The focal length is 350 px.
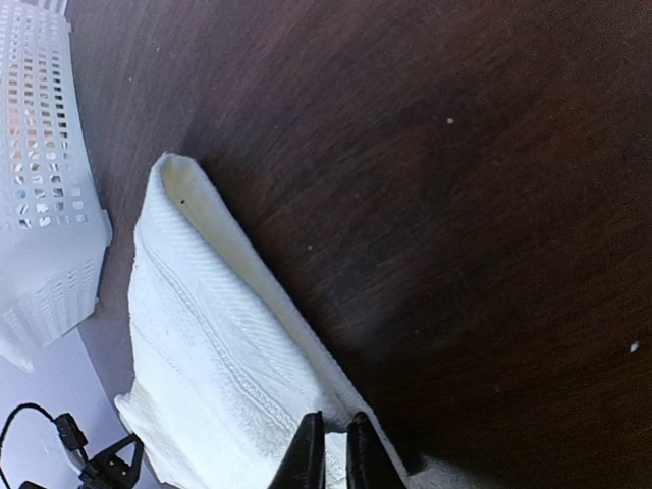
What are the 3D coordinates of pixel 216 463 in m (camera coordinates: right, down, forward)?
(-0.070, 0.135, 0.174)

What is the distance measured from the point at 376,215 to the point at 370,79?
0.096ft

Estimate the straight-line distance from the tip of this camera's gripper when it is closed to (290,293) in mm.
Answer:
42

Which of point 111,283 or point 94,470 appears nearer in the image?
point 111,283

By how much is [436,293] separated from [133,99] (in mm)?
166

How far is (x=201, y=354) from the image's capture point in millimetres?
123

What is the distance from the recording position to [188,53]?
10.7 centimetres

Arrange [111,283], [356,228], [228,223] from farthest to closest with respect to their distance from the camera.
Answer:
[111,283], [228,223], [356,228]

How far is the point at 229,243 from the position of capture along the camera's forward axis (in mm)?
100

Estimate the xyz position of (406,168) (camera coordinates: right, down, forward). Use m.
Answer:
(0.015, -0.015, 0.067)

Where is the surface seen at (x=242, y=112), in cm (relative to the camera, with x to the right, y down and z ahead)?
(-2.6, -3.8, 9.4)

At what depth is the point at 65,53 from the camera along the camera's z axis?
224mm

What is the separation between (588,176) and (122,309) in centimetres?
29.7

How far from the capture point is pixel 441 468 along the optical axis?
0.256 ft

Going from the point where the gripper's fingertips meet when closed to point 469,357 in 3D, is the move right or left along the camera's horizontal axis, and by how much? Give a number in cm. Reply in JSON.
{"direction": "right", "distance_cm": 2.8}

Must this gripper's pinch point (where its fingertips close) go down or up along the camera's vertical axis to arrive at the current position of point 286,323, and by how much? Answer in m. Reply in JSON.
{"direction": "up", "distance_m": 0.032}

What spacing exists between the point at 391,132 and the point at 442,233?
2.3 cm

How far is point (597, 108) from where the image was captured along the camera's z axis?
42mm

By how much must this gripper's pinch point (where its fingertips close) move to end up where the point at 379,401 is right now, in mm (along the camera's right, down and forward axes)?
(12, -11, -5)

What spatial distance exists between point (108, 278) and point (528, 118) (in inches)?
12.07

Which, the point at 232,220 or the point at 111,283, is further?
the point at 111,283

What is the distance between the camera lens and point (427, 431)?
78 mm

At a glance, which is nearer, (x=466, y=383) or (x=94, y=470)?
(x=466, y=383)

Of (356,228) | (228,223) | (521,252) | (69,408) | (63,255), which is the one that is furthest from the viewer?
(69,408)

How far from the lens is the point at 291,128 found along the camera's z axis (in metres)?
0.084

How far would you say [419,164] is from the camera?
0.214 feet
